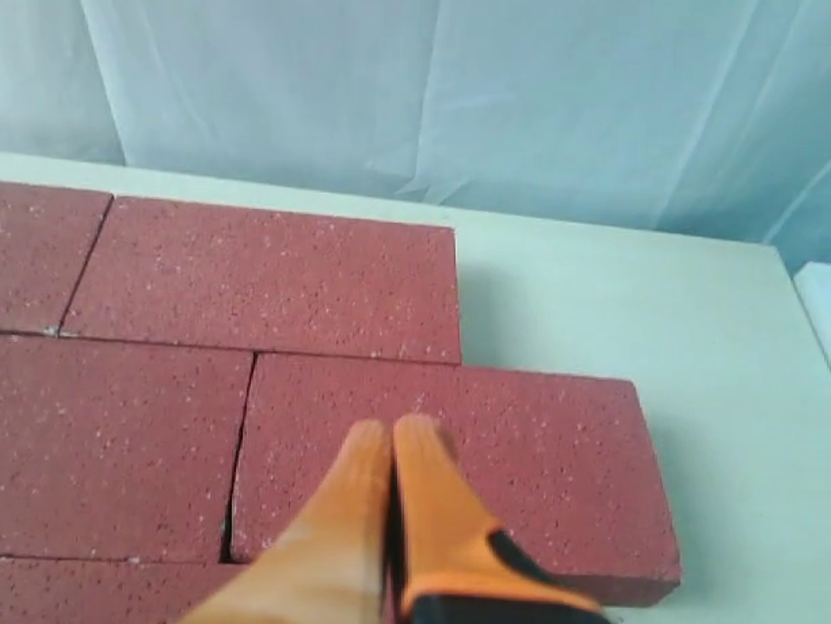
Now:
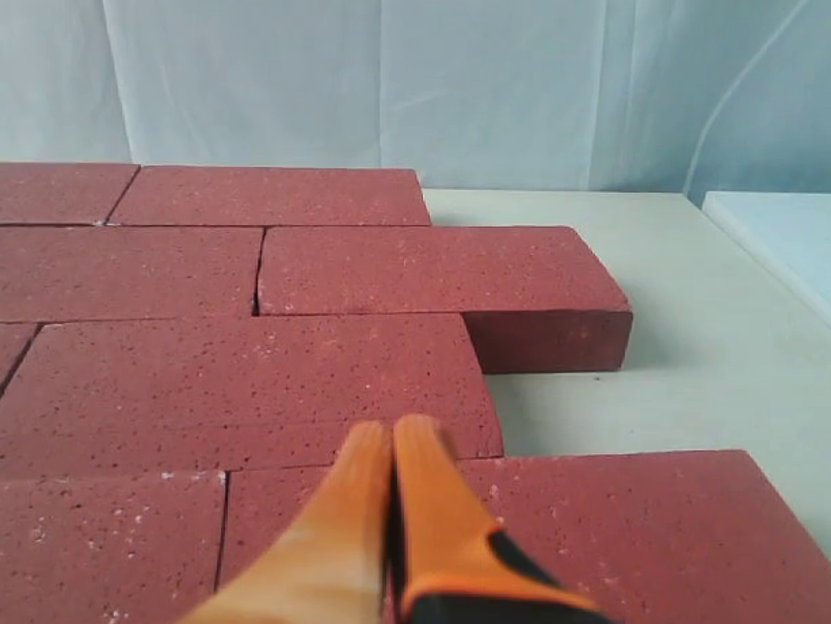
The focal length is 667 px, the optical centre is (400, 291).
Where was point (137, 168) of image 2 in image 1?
[108, 203]
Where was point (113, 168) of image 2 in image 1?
[78, 202]
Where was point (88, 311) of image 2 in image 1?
[25, 529]
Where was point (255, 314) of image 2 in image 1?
[226, 538]
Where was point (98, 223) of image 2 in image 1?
[50, 331]
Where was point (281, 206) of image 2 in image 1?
[279, 306]
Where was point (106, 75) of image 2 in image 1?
[73, 30]
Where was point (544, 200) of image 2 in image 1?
[608, 241]
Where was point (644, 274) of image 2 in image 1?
[706, 408]
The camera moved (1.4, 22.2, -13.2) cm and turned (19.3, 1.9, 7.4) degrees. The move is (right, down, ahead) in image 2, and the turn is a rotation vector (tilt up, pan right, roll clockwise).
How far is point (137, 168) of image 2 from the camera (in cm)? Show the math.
Same point in image 1: (108, 203)
Lens distortion: small
Corrected for the turn = (108, 203) rotated by (-19.3, -1.9, -7.4) degrees = (80, 472)
Parallax in y = 472 - 168 = 304 px
Pixels from centre = 472 - 291 = 181 px
Depth = (focal length * move down - pixels from centre * move ahead) / parallax = (667 * 22.2 - 181 * (-13.2)) / 304 = (14807.4 - (-2389.2)) / 304 = 17196.6 / 304 = 56.6 cm
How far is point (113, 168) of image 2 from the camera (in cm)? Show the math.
Same point in image 1: (78, 202)
Lens distortion: small
Corrected for the turn = (78, 202) rotated by (-19.3, -1.9, -7.4) degrees = (48, 475)
Parallax in y = 475 - 168 = 307 px
Pixels from centre = 475 - 291 = 184 px
Depth = (focal length * move down - pixels from centre * move ahead) / parallax = (667 * 22.2 - 184 * (-13.2)) / 307 = (14807.4 - (-2428.8)) / 307 = 17236.2 / 307 = 56.1 cm
